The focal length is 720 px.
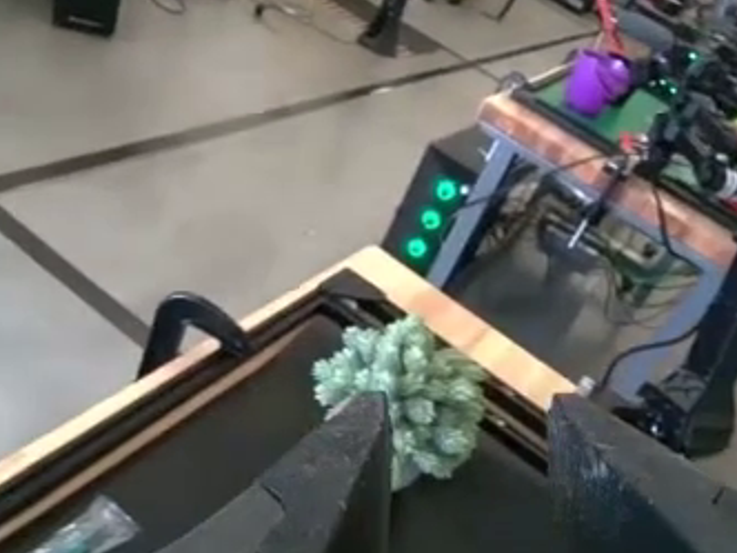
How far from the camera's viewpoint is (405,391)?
0.575 meters

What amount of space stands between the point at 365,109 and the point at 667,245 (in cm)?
231.5

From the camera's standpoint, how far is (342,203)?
285.8 centimetres

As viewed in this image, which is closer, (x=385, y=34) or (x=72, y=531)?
(x=72, y=531)

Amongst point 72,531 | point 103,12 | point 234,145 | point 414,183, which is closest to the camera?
point 72,531

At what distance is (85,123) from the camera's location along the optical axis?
2.652 m

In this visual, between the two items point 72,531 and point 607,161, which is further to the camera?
point 607,161

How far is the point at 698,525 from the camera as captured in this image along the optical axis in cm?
6.4

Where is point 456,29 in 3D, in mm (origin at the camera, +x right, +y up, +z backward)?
(658, 1825, -5377)

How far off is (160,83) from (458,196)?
5.018 ft

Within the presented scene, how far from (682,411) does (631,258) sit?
220.6cm

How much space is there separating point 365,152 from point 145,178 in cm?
111.7

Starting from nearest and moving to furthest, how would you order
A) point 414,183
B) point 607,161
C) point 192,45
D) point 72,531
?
point 72,531
point 607,161
point 414,183
point 192,45

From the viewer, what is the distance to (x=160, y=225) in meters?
2.327

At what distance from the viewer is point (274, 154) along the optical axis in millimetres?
2966

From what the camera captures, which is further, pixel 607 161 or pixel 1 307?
pixel 1 307

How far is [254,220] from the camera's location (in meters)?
2.536

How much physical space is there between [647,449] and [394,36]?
466.2 centimetres

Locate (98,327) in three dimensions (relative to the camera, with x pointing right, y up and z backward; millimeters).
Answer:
(-688, -133, -1878)

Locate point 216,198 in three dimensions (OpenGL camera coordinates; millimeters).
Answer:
(-527, 269, -2564)

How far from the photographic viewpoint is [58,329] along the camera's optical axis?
1823mm

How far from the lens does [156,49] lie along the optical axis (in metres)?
3.333

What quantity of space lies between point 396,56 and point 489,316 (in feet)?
8.693
